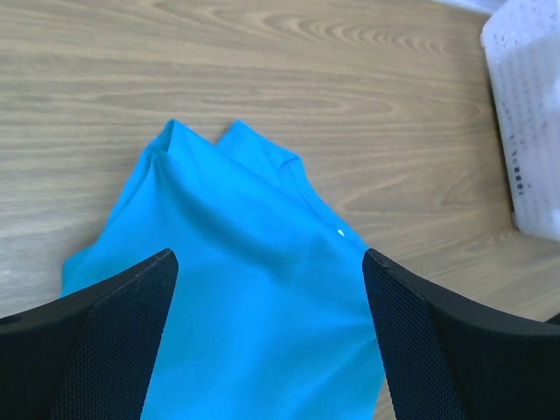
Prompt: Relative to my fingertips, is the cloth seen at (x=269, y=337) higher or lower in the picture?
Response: lower

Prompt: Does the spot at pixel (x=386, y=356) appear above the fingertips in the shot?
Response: no

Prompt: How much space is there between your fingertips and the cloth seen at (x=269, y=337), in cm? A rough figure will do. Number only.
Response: 11

